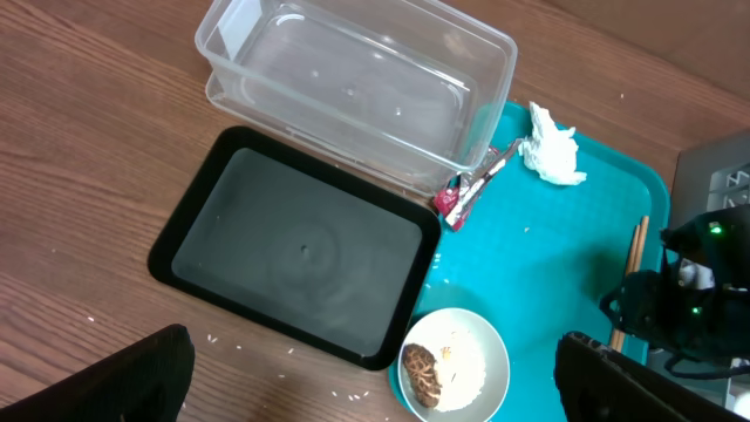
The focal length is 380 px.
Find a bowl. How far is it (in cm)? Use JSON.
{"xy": [449, 321], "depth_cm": 43.6}
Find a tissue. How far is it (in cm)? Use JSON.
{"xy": [547, 148], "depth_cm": 48.6}
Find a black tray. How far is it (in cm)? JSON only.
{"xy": [293, 244], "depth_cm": 43.1}
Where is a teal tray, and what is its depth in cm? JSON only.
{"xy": [530, 277], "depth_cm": 47.7}
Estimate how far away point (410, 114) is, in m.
0.498
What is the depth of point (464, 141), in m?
0.479
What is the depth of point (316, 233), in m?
0.439
